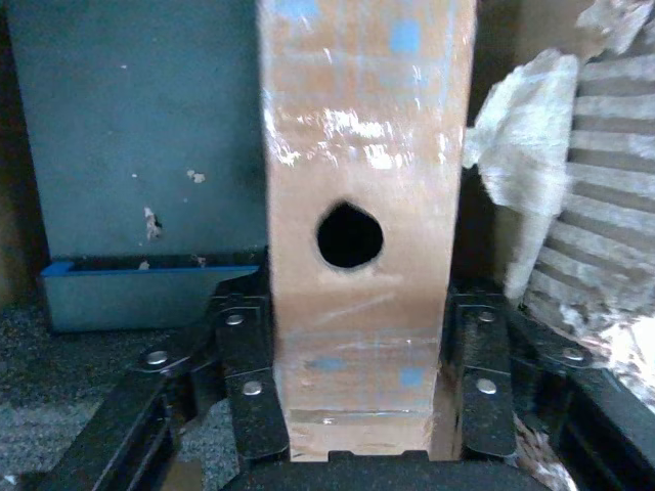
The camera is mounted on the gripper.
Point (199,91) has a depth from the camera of 11 in.
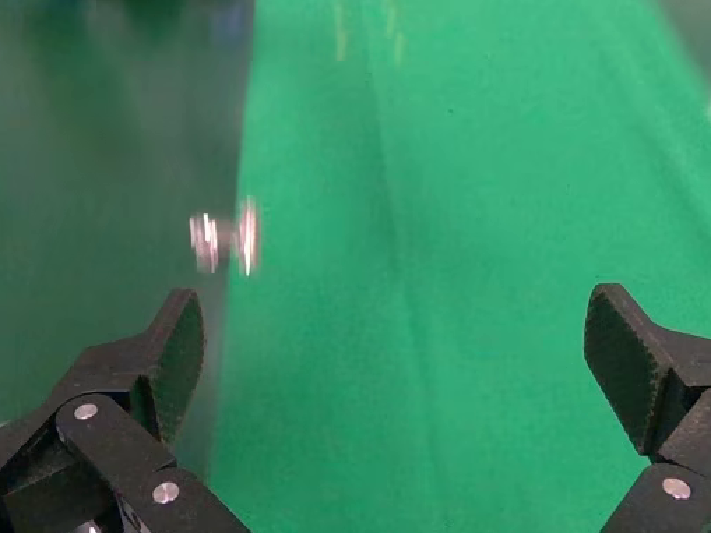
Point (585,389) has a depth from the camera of 20 in.
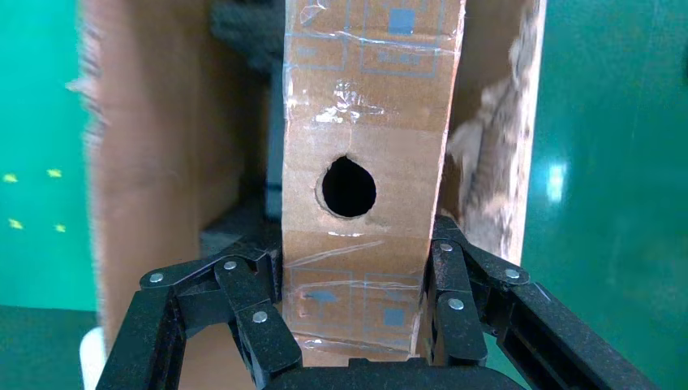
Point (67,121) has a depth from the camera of 17 in.
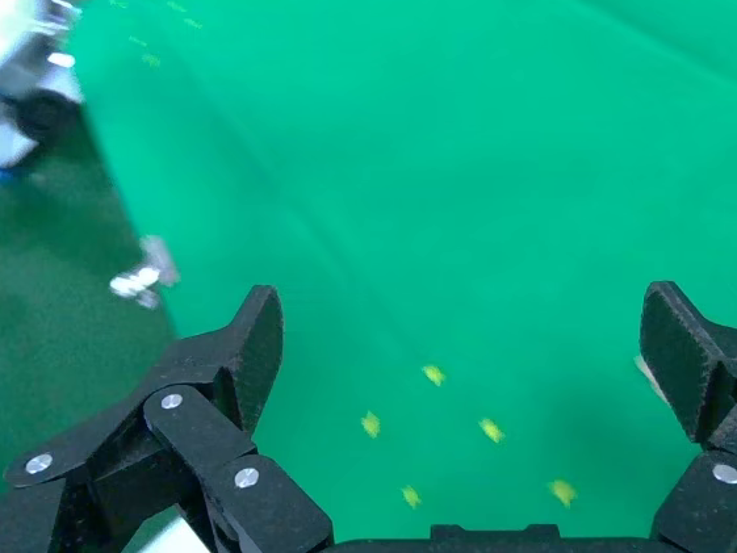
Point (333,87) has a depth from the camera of 24 in.
